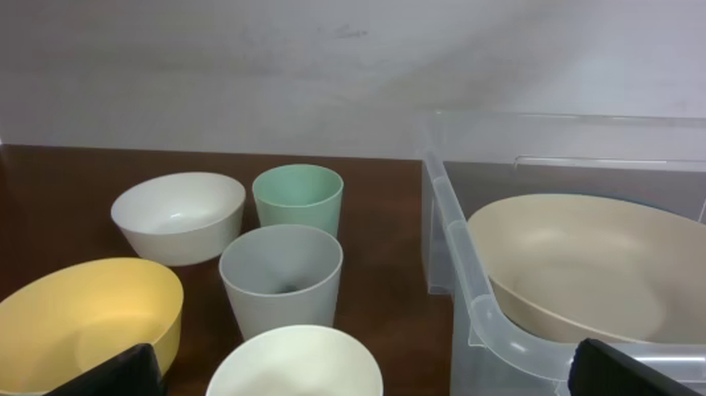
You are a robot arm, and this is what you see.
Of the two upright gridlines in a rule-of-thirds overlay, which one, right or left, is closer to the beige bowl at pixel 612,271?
Right
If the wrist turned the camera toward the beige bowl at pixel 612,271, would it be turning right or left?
Right
